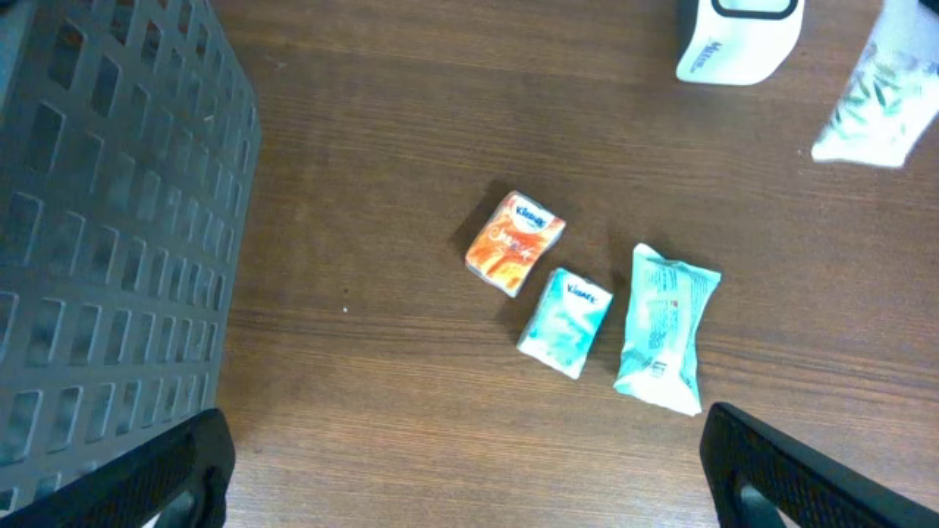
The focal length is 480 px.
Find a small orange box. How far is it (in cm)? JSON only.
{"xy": [520, 233], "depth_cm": 39.5}
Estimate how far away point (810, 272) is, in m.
0.42
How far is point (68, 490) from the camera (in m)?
0.06
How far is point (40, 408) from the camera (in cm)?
19.4
